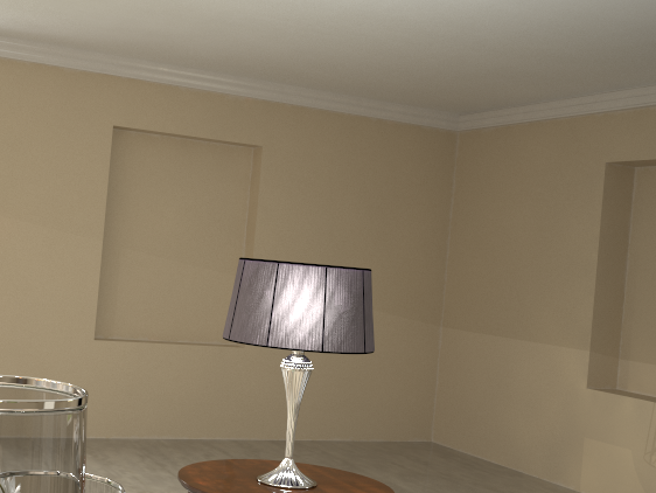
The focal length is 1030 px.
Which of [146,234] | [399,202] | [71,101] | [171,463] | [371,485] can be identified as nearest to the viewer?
[371,485]

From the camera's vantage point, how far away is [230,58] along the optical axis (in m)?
6.13

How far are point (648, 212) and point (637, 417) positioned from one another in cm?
122

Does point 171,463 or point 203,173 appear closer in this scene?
point 171,463

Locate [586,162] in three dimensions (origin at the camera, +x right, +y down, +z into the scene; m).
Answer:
(1.55, -0.50, 6.40)

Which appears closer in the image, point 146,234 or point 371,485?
point 371,485

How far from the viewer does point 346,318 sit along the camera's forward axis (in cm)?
305

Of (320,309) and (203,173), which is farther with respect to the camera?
(203,173)

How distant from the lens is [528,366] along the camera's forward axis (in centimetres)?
670

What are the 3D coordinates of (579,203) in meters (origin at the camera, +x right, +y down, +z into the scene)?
(1.52, -0.26, 6.43)

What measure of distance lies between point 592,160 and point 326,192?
1745 mm

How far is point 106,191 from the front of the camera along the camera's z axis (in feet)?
20.7

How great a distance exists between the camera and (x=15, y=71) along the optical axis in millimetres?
6026

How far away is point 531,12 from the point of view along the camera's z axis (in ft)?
15.1

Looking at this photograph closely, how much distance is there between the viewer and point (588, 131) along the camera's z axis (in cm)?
641

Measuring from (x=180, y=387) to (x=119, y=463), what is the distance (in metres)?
0.99

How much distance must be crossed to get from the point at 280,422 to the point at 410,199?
1817mm

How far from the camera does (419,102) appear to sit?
7156mm

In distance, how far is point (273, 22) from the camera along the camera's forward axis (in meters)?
5.12

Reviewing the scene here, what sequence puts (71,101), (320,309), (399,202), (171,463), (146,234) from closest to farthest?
(320,309)
(171,463)
(71,101)
(146,234)
(399,202)

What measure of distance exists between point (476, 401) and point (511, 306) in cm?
72

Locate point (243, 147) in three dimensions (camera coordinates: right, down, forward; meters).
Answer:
(-0.57, -0.66, 6.92)

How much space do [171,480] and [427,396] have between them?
2645 millimetres
